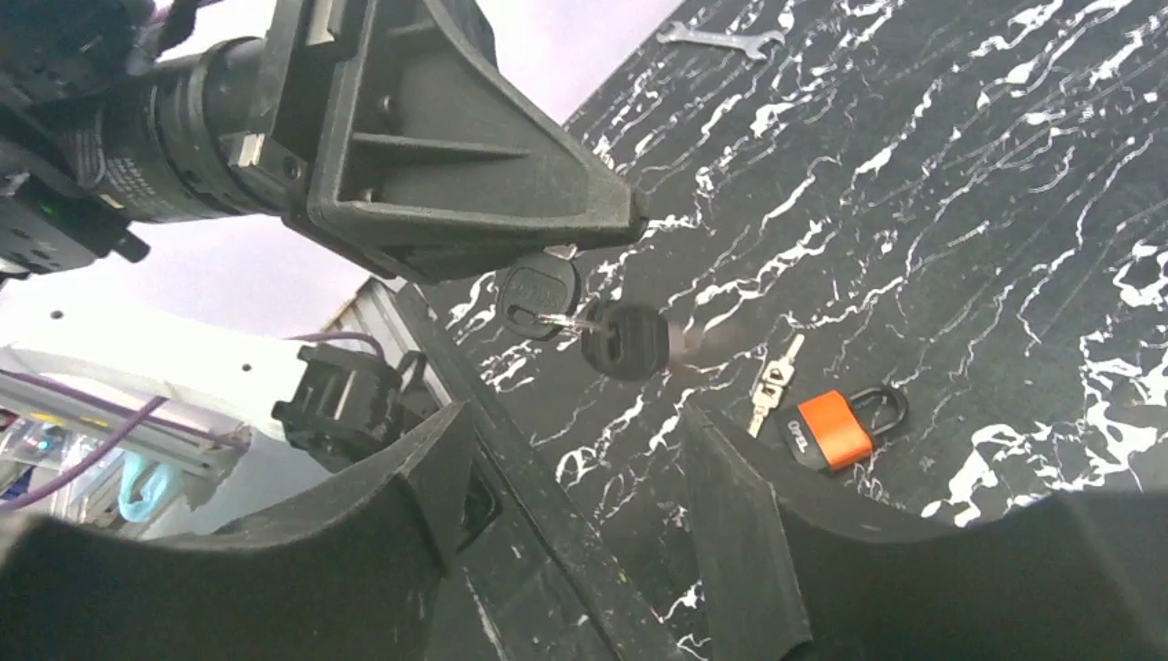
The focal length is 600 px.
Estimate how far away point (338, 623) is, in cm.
6.6
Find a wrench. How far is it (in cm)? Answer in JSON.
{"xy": [748, 42], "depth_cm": 60.9}
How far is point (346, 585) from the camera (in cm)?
6.9
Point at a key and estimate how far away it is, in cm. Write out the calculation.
Position in the image: (537, 299)
Edge pixels: (525, 336), (552, 255)
Size in the image = √((552 − 525)² + (336 − 255)²) = 85 px
Actual size ≈ 2.3 cm
Distance from the camera = focal length × actual size / size in the image = 600 × 2.3 / 85 = 16.2 cm
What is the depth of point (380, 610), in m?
0.080
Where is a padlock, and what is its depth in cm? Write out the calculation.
Position in the image: (825, 434)
Edge pixels: (824, 393), (849, 465)
Size in the image = √((849 − 824)² + (465 − 393)²) = 76 px
Actual size ≈ 4.3 cm
Distance from the camera = focal length × actual size / size in the image = 600 × 4.3 / 76 = 33.9 cm
